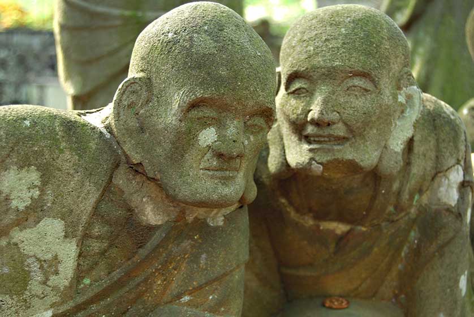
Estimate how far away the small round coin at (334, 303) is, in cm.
245.3
